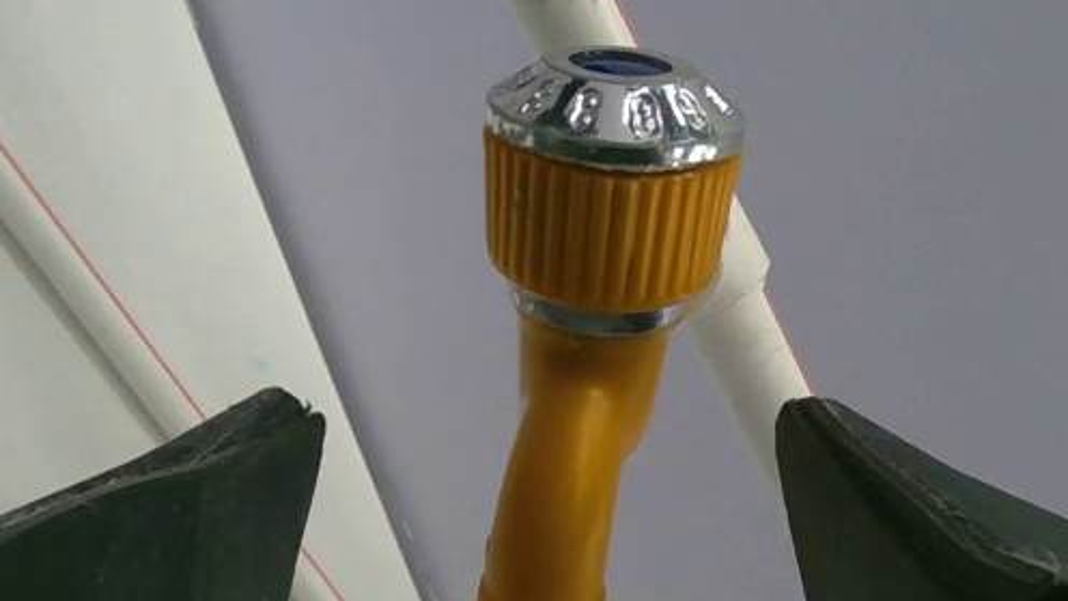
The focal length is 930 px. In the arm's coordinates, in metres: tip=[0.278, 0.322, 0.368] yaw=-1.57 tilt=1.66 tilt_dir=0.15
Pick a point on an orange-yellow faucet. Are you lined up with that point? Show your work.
Orange-yellow faucet: at (586, 412)
Going straight down, the gripper lands at: (545, 402)
Offset right in the picture ≈ -0.005 m, ignoring height (the point only appears right of the landing spot because of the viewpoint)
Offset up in the picture ≈ -0.011 m
Picture right, in the arm's axes = (cos(yaw), sin(yaw)) = (cos(-1.57), sin(-1.57)) = (0.001, -1.000)
Picture up, in the arm's axes = (-sin(yaw), cos(yaw)) = (1.000, 0.001)
Move = offset right × picture right + offset up × picture up = -0.005 × (0.001, -1.000) + (-0.011) × (1.000, 0.001) = (-0.011, 0.005) m
Goal = tip + move = (0.278, 0.322) + (-0.011, 0.005) = (0.267, 0.327) m
Length of the move = √((-0.011)² + 0.005²) = 0.012 m
Lined up (within 0.02 m)? 0.012 < 0.02, so yes
